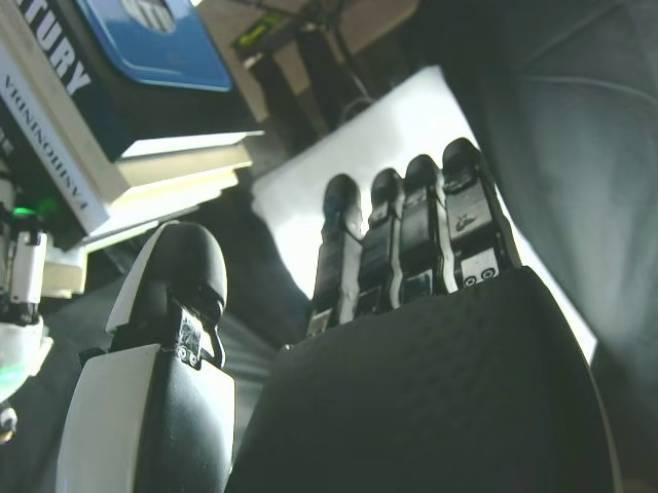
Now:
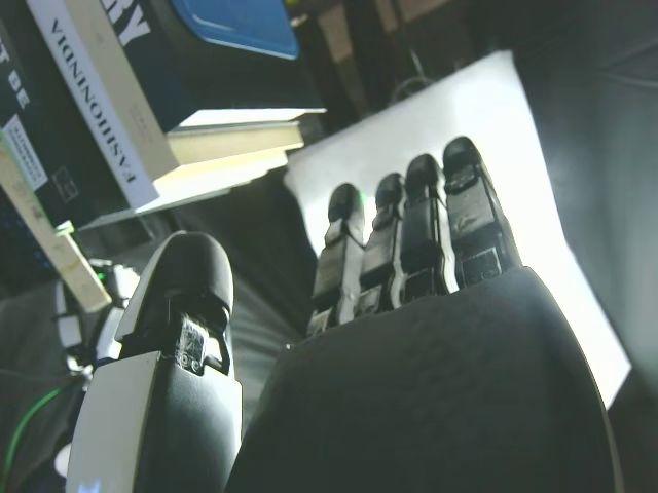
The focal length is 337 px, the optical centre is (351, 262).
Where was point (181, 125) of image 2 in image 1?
[125, 155]
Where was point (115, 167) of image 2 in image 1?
[69, 197]
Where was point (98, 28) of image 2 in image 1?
[46, 80]
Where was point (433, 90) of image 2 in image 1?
[376, 109]
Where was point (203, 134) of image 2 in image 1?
[149, 159]
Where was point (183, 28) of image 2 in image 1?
[120, 73]
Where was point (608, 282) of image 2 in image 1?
[560, 265]
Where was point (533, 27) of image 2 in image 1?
[455, 44]
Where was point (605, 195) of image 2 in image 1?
[541, 185]
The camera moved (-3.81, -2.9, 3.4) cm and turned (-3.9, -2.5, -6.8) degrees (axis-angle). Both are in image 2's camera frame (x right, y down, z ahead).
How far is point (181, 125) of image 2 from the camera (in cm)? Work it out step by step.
Match in image 1: (125, 155)
Lens distortion: small
Without the rotation = (125, 155) rotated by (3.9, 2.5, 6.8) degrees = (155, 107)
Parallax in x = 155 - 181 = -26 px
Pixels from centre = 155 - 351 = -196 px
Depth = (focal length * move right - pixels from centre * move ahead) / parallax = (337 * (-3.81) - (-196) * 3.4) / (-26) = (-1283.97 - (-666.4)) / (-26) = -617.57 / (-26) = 23.8 cm
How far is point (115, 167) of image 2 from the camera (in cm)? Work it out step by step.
Match in image 1: (69, 197)
Lens distortion: small
Without the rotation = (69, 197) rotated by (3.9, 2.5, 6.8) degrees = (99, 144)
Parallax in y = 144 - 167 = -23 px
Pixels from centre = 144 - 262 = -118 px
Depth = (focal length * move down - pixels from centre * move ahead) / parallax = (337 * (-2.9) - (-118) * 3.4) / (-23) = (-977.3 - (-401.2)) / (-23) = -576.1 / (-23) = 25.0 cm
